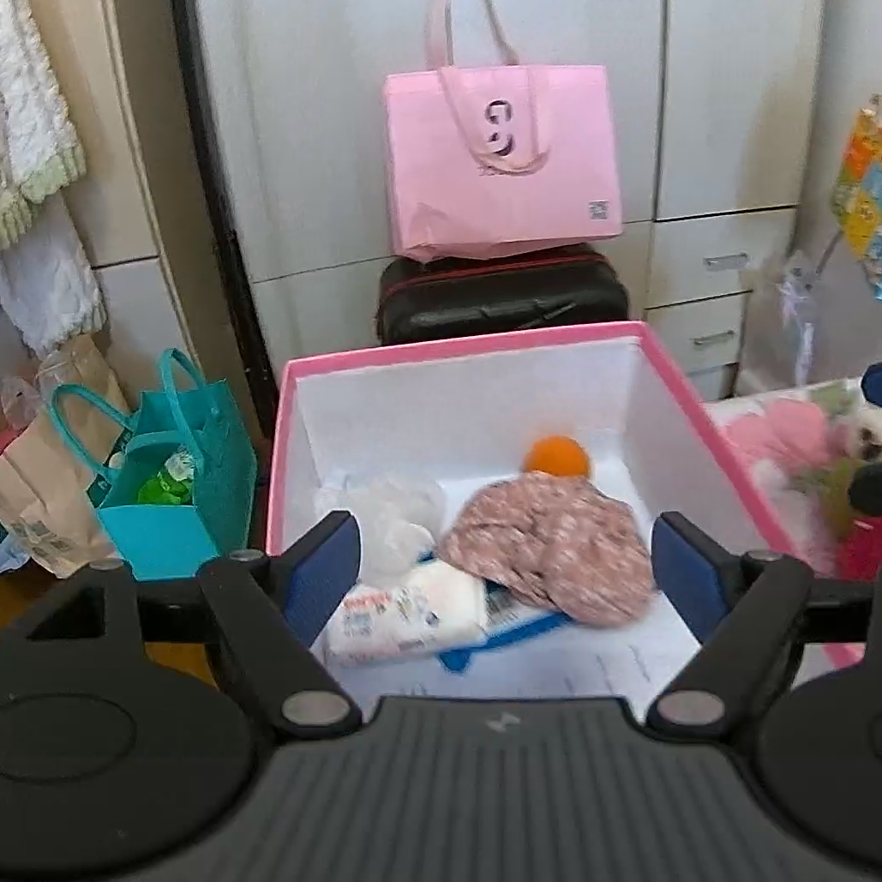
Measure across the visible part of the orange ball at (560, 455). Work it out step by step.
Actual size ≈ 3.8 cm
Endpoints: (526, 453), (589, 458)
Size in pixels = √((589 - 526)² + (458 - 453)²) = 63 px
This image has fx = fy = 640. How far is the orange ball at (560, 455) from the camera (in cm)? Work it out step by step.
Depth = focal length × actual size / size in pixels = 640 × 3.8 / 63 = 38.6 cm
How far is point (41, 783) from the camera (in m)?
0.04
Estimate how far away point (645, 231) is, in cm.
111.0
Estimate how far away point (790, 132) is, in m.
1.06
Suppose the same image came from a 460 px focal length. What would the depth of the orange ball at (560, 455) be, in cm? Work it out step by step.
Depth = focal length × actual size / size in pixels = 460 × 3.8 / 63 = 27.7 cm
